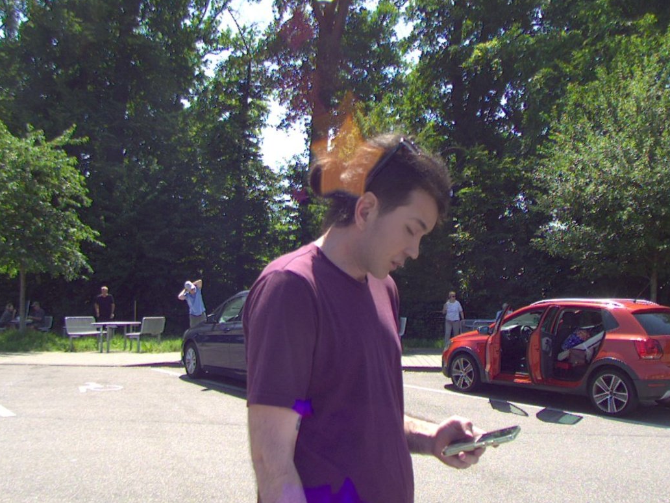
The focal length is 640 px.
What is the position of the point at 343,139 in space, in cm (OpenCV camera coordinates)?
(1, -22, 136)

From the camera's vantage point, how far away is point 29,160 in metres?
17.3

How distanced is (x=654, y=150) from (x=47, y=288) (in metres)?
24.6

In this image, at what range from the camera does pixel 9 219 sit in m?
17.6

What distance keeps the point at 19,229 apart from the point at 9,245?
565mm

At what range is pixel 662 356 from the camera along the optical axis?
27.0 ft

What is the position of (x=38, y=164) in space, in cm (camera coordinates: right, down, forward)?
(-820, -232, 1750)

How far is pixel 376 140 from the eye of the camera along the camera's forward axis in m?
1.40

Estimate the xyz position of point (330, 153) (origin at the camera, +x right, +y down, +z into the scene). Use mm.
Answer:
(-12, -198, 1383)

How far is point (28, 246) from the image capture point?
17.5 meters

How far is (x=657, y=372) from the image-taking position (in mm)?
8095

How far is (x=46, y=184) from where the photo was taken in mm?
18341

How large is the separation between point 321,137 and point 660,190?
18.1 m

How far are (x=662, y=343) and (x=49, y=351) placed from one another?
44.6 feet

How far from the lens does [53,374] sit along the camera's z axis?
37.6 ft

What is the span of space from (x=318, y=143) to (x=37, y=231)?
18.3 metres

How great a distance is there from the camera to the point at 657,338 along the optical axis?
8.23 meters

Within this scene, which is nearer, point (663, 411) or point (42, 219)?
point (663, 411)

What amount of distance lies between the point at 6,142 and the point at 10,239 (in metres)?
2.55
